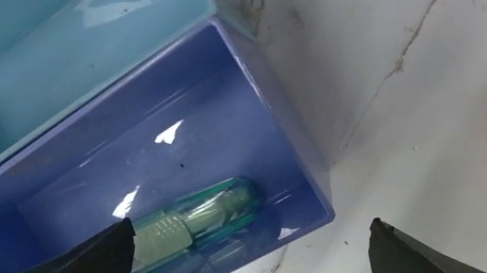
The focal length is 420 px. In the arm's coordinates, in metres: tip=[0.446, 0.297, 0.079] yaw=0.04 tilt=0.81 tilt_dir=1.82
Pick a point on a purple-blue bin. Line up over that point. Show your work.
Purple-blue bin: at (199, 116)
Where the gripper would land: (269, 212)
Gap right in the image: about -0.038 m
Gap up in the image: about 0.045 m
Image right, in the arm's axes = (cos(yaw), sin(yaw)) = (cos(0.04), sin(0.04)) = (0.999, 0.040)
Image up, in the arm's axes = (-sin(yaw), cos(yaw)) = (-0.040, 0.999)
Move = gap right * image right + gap up * image up = -0.038 * (0.999, 0.040) + 0.045 * (-0.040, 0.999) = (-0.040, 0.043) m
New position = tip + move = (0.446, 0.297) + (-0.040, 0.043) = (0.406, 0.340) m
Length of the move = sqrt((-0.040)^2 + 0.043^2) = 0.059 m
Lined up before the move (within 0.02 m)? 0.059 >= 0.02, so no
